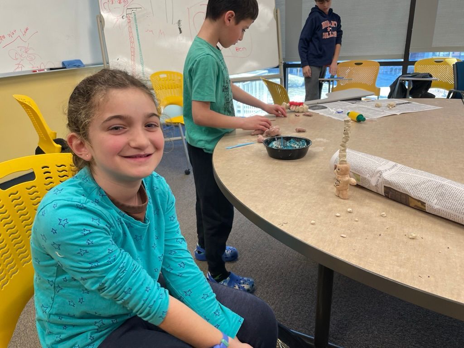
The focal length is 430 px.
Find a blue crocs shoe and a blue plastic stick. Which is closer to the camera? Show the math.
Blue crocs shoe: pixel (235, 282), depth ≈ 184.5 cm
Blue plastic stick: pixel (239, 145), depth ≈ 157.0 cm
Compare the depths: 157.0 < 184.5
Answer: blue plastic stick
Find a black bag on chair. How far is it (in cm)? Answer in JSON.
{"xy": [414, 89], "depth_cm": 333.2}
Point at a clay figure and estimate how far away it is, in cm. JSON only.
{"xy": [343, 181], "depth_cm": 114.2}
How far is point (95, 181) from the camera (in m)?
1.075
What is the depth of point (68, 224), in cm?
96.9
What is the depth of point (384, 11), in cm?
427.4
